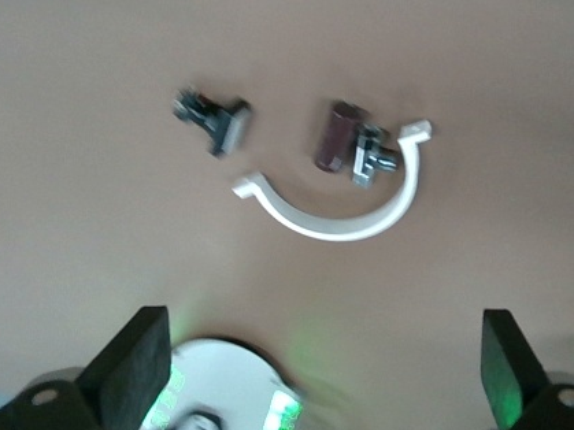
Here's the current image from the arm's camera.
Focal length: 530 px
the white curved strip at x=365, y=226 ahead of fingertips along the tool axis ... 356 millimeters
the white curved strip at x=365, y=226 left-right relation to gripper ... right
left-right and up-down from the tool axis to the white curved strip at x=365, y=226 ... 16 millimeters to the right, 57 millimeters down
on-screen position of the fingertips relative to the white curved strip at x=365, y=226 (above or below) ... below
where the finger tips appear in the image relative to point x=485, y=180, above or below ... below
